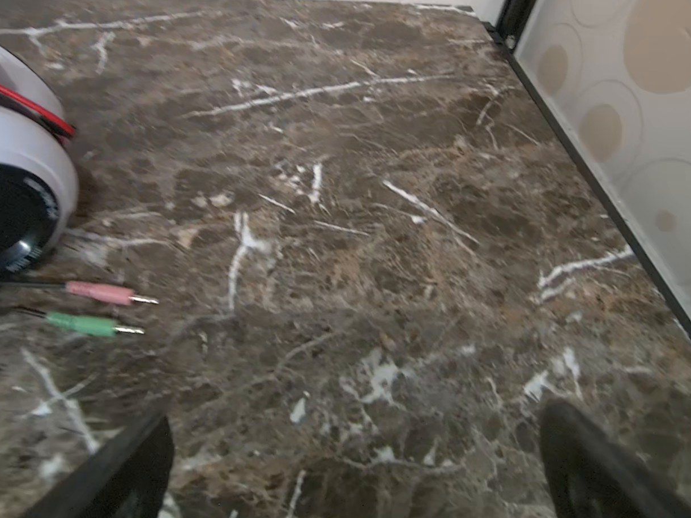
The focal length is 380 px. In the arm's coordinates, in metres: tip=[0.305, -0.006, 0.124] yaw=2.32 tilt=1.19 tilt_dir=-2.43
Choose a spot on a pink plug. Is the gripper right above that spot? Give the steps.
Pink plug: at (107, 293)
Spot straight below the gripper: (333, 492)
Error right in the image ≈ -0.136 m
Error up in the image ≈ 0.089 m
Image right, in the arm's axes = (cos(yaw), sin(yaw)) = (cos(2.32), sin(2.32)) = (-0.681, 0.732)
Image up, in the arm's axes = (-sin(yaw), cos(yaw)) = (-0.732, -0.681)
Move = error right × image right + error up × image up = -0.136 × (-0.681, 0.732) + 0.089 × (-0.732, -0.681) = (0.027, -0.160) m
Goal = tip + move = (0.305, -0.006) + (0.027, -0.160) = (0.332, -0.166) m
Length of the move = √(0.027² + (-0.160)²) = 0.162 m
Lined up (within 0.02 m)? 0.162 ≥ 0.02, so no
